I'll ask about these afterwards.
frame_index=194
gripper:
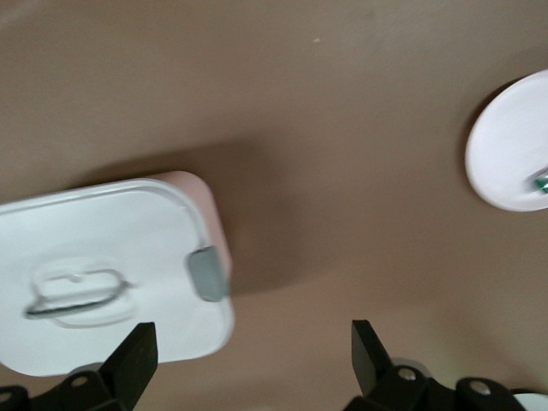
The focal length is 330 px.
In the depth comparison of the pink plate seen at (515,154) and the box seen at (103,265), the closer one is the box.
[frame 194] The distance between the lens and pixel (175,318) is 0.39 m.
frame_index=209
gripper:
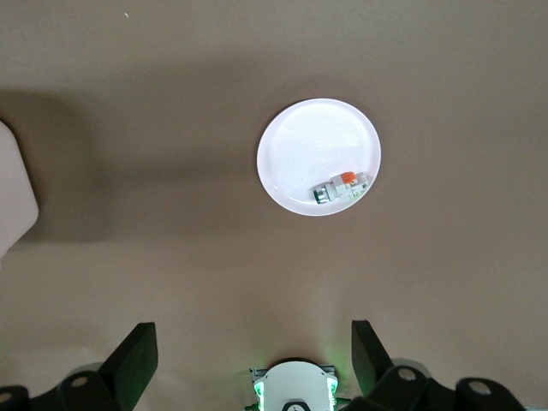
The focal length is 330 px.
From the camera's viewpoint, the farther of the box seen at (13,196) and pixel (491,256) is pixel (491,256).
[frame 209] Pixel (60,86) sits 0.46 m from the camera.
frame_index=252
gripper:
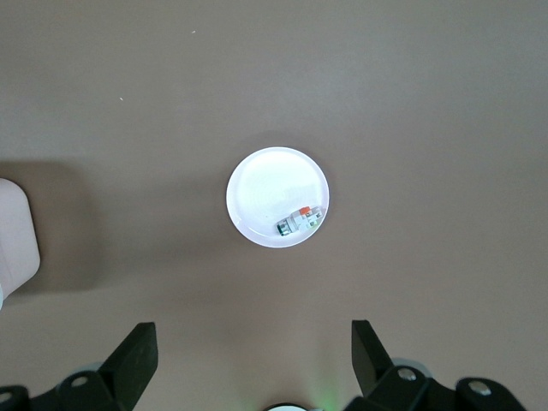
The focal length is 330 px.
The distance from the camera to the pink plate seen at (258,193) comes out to 0.60 m.
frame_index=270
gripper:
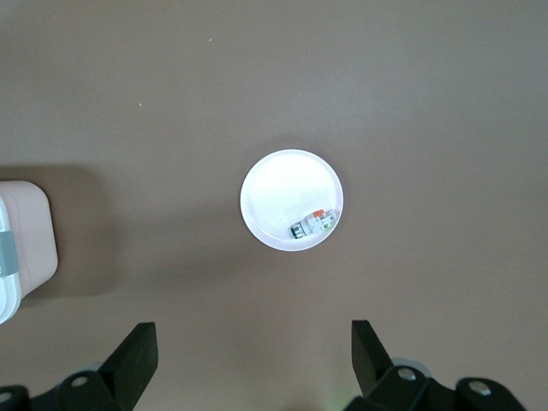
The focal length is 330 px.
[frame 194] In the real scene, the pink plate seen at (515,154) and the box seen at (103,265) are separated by 0.55 m, point to point.
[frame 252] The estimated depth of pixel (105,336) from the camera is 0.66 m.
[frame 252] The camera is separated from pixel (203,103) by 0.57 m.
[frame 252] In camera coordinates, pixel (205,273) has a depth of 0.64 m.
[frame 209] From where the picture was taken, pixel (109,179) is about 0.53 m away.
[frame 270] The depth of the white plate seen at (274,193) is 0.60 m.
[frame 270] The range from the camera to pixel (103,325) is 0.66 m.
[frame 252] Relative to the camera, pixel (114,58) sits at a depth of 0.55 m.
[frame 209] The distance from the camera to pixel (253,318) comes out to 0.66 m.
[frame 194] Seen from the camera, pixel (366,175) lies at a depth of 0.48 m.
